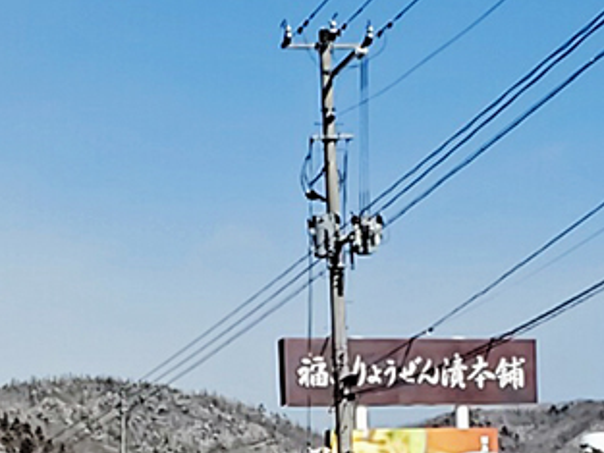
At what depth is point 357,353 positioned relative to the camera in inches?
2227

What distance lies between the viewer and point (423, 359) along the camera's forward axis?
2251 inches

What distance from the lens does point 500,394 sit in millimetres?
57807

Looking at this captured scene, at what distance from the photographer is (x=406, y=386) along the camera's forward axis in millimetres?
56797

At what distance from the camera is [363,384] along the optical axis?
55.2 meters

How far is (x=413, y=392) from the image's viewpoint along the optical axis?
57.0 m

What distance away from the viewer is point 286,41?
31389 mm

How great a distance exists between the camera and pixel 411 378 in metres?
56.8

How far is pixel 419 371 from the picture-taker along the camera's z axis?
187 feet
